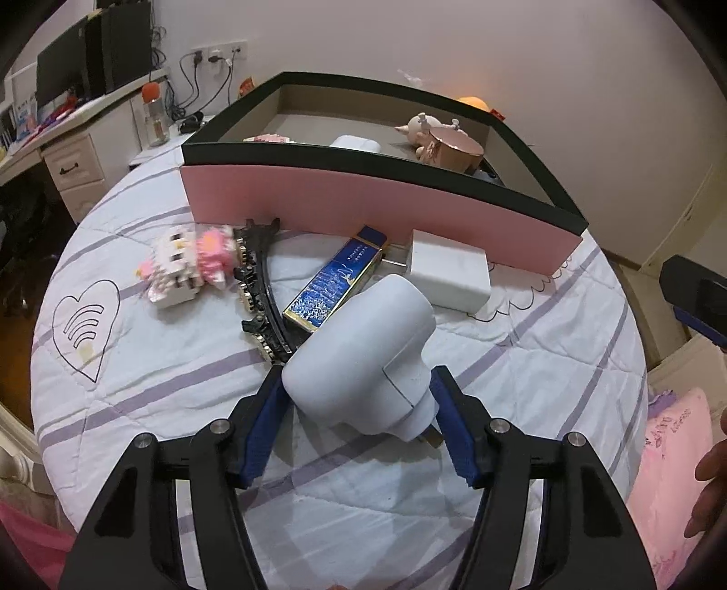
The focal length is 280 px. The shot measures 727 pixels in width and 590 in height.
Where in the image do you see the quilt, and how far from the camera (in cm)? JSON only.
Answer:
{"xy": [159, 363], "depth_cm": 10.9}

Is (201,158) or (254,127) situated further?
(254,127)

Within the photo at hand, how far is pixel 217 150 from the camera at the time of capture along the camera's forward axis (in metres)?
0.128

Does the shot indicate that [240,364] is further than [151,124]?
No

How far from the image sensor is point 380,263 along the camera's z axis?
16.8 cm

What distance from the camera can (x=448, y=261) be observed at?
15.3cm

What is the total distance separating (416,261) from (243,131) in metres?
0.192

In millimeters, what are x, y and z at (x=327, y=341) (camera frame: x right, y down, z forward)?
(-9, 14, 88)

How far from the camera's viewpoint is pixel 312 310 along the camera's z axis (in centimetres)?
12.9

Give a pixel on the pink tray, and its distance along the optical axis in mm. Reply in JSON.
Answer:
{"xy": [364, 204], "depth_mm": 157}

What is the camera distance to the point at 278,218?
0.544 ft

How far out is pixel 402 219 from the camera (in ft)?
0.542

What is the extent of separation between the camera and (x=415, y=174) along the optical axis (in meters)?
0.140

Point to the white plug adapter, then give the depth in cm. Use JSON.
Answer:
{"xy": [364, 359], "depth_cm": 8.5}

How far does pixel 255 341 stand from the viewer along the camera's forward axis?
0.125 metres

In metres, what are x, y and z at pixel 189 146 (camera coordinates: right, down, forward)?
(-0.097, -0.089, 0.124)

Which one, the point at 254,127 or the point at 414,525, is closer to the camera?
the point at 414,525

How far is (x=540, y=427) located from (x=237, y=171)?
22.4 centimetres

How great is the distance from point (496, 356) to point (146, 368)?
0.610ft
